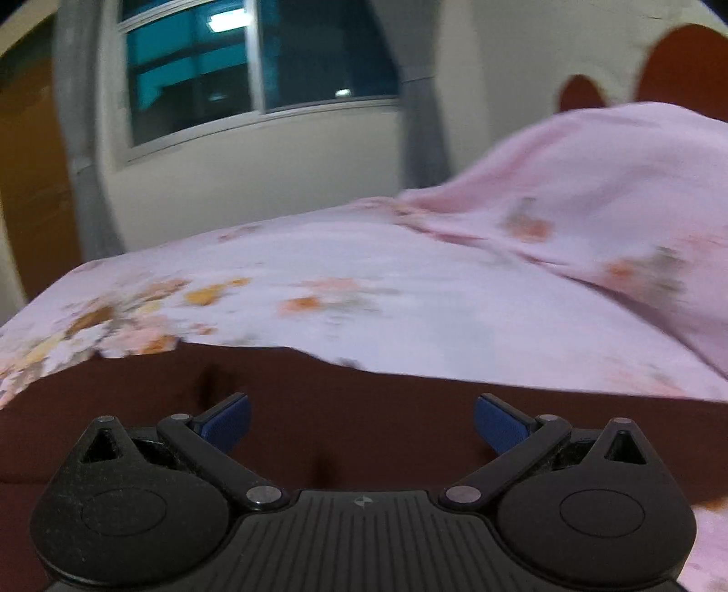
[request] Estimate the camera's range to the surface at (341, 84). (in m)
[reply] I'd say 1.518 m.
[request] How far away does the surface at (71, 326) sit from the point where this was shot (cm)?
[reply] Close to 48.1 cm.
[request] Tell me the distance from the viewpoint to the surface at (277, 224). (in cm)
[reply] About 90.5 cm from the camera.
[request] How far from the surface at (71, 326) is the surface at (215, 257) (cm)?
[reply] Roughly 35.6 cm in a straight line.
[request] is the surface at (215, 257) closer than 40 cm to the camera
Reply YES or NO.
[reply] NO
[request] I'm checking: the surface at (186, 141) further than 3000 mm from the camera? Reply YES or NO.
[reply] NO
